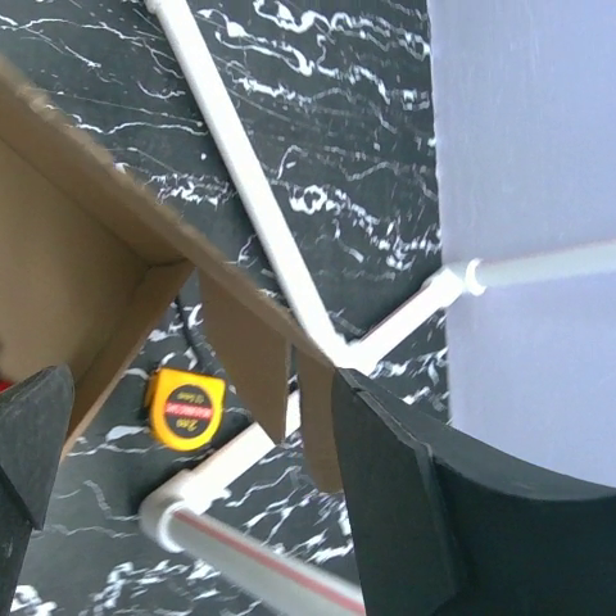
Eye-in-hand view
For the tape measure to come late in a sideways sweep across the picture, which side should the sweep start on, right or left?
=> Right
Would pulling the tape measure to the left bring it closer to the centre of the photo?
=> No
